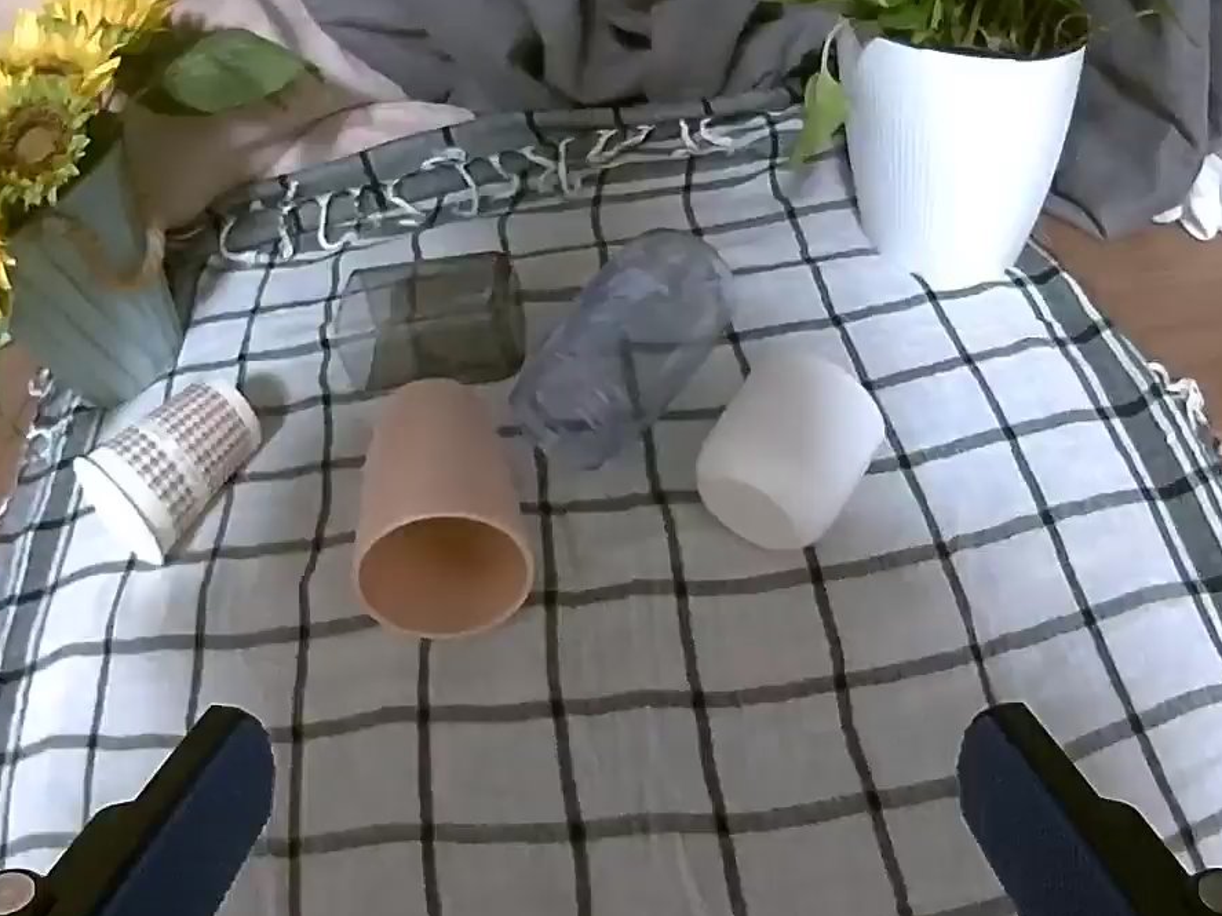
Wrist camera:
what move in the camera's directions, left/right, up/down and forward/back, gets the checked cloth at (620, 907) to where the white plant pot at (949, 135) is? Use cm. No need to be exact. Right by 17 centimetres / up by 33 centimetres / forward by 10 centimetres
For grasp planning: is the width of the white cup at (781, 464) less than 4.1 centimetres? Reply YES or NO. NO
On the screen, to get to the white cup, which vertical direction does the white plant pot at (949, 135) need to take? Down
